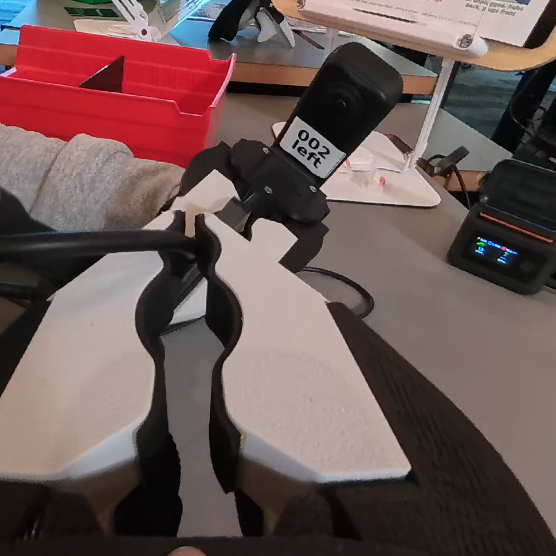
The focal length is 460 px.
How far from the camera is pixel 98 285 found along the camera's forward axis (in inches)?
3.75

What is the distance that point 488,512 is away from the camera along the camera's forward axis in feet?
0.222

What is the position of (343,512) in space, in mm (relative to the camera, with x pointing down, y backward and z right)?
(30, -64, 7)

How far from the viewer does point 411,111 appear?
835 mm

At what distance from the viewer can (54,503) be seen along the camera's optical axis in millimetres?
57

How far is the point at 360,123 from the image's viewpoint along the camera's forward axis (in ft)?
0.895

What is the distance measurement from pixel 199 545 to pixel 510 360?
365mm

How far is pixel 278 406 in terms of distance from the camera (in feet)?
0.250

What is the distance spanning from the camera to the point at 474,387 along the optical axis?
345 mm

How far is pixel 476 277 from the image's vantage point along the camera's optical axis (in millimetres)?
456

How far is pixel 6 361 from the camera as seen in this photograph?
0.246 ft

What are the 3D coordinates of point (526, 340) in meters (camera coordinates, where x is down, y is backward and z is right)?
(0.046, -0.398, 0.180)

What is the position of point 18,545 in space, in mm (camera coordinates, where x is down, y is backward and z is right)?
(31, -50, -30)
